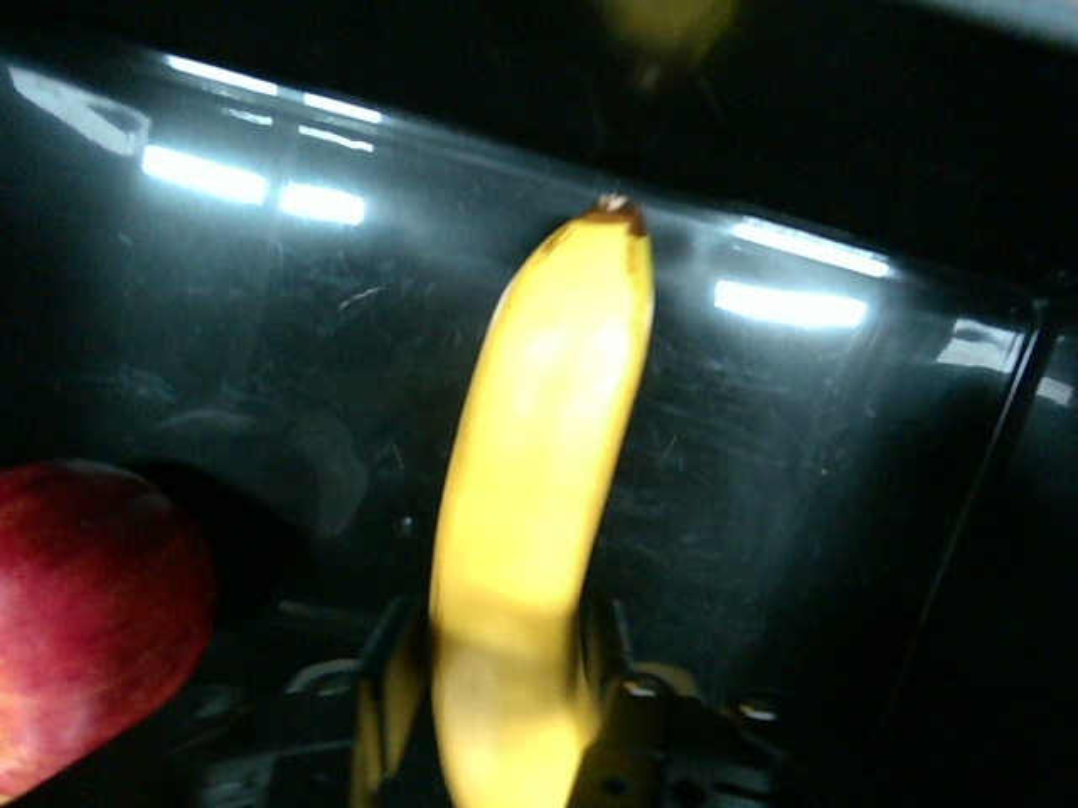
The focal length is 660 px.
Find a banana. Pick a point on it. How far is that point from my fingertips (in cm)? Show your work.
Where the fingertips would meet: at (503, 657), depth ≈ 16.4 cm
Banana: at (541, 433), depth ≈ 13.0 cm
Forward = object depth - fingertip depth = 13.0 - 16.4 = -3.4 cm
Right of the fingertips ≈ 1.0 cm
Down from the fingertips ≈ -5.8 cm
Straight-line distance = sqrt(forward^2 + right^2 + down^2) = sqrt((-3.4)^2 + 1.0^2 + (-5.8)^2) = 6.8 cm
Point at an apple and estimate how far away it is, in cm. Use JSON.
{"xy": [106, 568], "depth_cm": 13.6}
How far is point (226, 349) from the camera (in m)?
0.180
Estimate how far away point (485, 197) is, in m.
0.172
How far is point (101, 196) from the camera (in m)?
0.174
